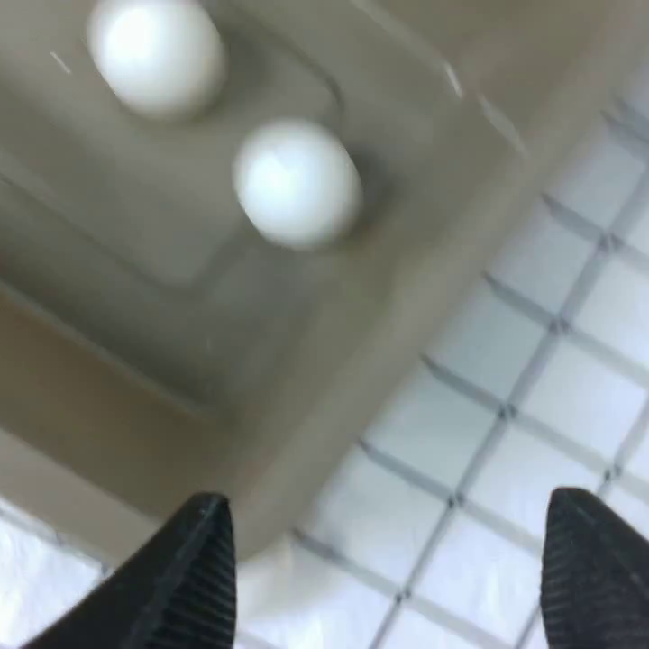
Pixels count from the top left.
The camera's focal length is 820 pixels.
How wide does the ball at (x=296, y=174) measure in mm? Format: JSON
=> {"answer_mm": 38}
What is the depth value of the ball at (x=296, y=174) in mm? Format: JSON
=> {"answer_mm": 259}
